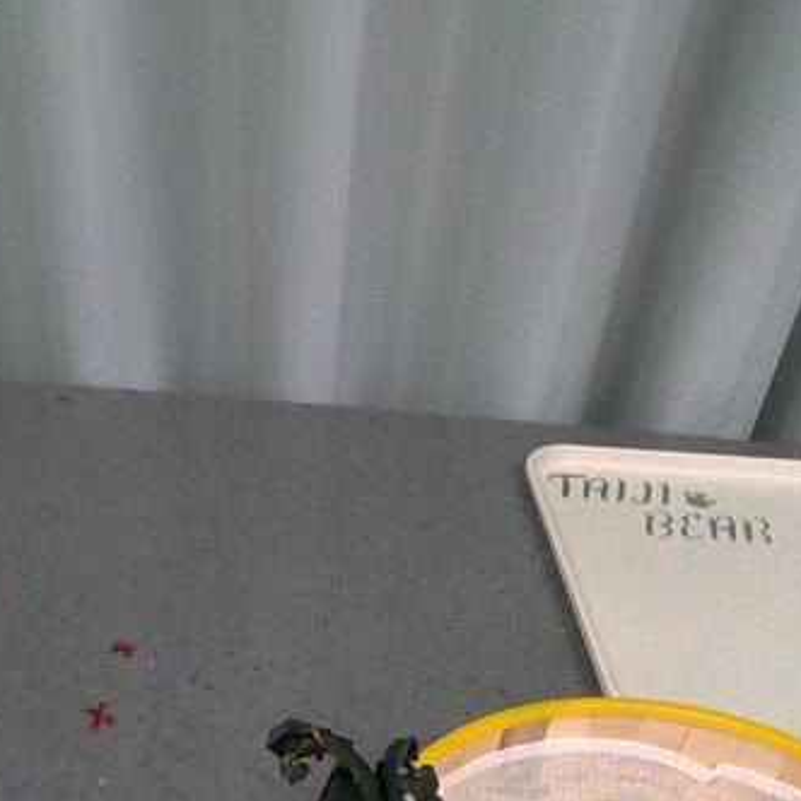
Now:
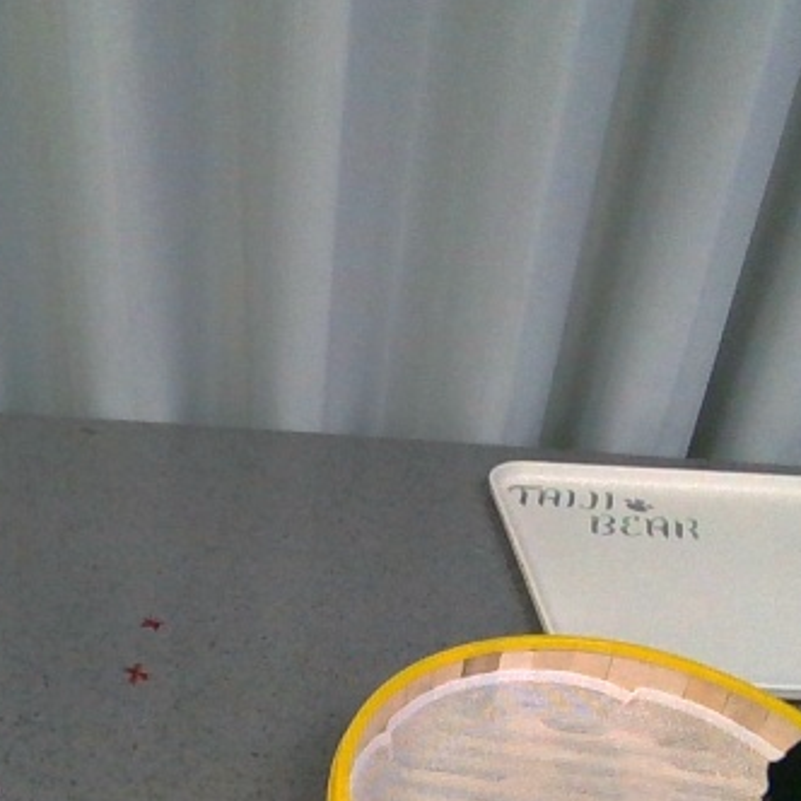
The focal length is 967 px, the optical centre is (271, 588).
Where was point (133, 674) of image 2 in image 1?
[96, 717]
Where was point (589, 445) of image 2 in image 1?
[640, 421]
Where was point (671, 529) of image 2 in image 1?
[739, 531]
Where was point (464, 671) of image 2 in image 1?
[502, 743]
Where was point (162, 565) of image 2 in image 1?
[140, 571]
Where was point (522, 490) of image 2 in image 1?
[564, 480]
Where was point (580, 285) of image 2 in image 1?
[638, 238]
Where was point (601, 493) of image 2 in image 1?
[656, 484]
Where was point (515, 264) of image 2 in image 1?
[563, 212]
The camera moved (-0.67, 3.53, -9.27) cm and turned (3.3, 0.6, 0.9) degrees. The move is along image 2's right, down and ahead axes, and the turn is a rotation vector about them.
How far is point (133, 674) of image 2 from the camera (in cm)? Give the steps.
Match in image 1: (96, 717)
Lens distortion: small
With the camera's turn undone = (96, 717) rotated by (-3.3, -0.6, -0.9) degrees = (86, 777)
Parallax in y = 777 − 674 = 103 px
Pixels from centre = 777 − 588 = 189 px
Depth = (focal length × move down − pixels from centre × move ahead) / parallax = (967 × 3.53 − 189 × (-9.27)) / 103 = (3413.51 − (-1752.03)) / 103 = 5165.54 / 103 = 50.2 cm
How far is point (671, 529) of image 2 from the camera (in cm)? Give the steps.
Match in image 1: (739, 531)
Lens distortion: small
With the camera's turn undone = (739, 531) rotated by (-3.3, -0.6, -0.9) degrees = (725, 580)
Parallax in x = 725 − 671 = 54 px
Pixels from centre = 725 − 271 = 454 px
Depth = (focal length × move right − pixels from centre × move ahead) / parallax = (967 × (-0.67) − 454 × (-9.27)) / 54 = (-647.89 − (-4208.58)) / 54 = 3560.69 / 54 = 65.9 cm
